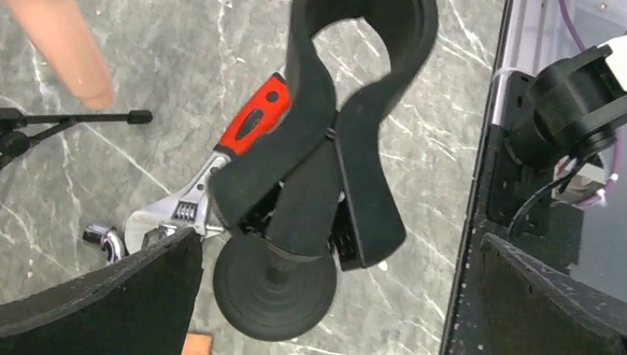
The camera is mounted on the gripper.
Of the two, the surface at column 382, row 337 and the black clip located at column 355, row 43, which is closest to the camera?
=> surface at column 382, row 337
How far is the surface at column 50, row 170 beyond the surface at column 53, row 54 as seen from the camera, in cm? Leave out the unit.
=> 14.8
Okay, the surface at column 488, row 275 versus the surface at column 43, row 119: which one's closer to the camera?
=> surface at column 488, row 275
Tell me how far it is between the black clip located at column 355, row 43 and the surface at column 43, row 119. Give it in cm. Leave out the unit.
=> 32.2
